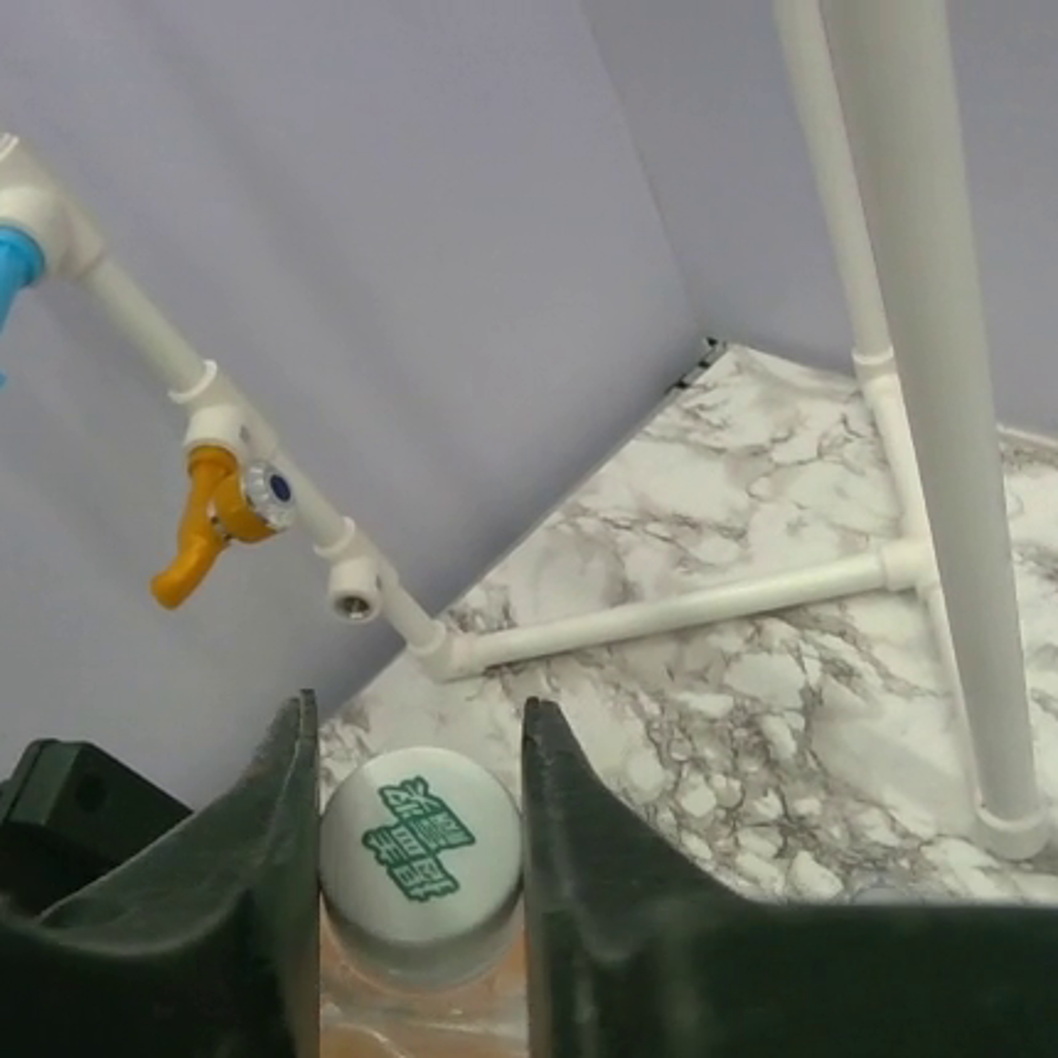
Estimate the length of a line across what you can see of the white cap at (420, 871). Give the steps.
Physical size ≈ 2.8 cm
Edge pixels: (420, 749), (420, 985)
Size in the image = 985 - 749 = 236 px
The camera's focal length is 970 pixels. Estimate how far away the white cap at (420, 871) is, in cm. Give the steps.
Depth = focal length × physical size / size in the image = 970 × 2.8 / 236 = 11.5 cm
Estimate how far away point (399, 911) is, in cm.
11.4
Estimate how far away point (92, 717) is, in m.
0.73
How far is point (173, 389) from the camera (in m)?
0.56
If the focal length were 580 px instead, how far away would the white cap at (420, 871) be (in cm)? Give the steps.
Depth = focal length × physical size / size in the image = 580 × 2.8 / 236 = 6.9 cm
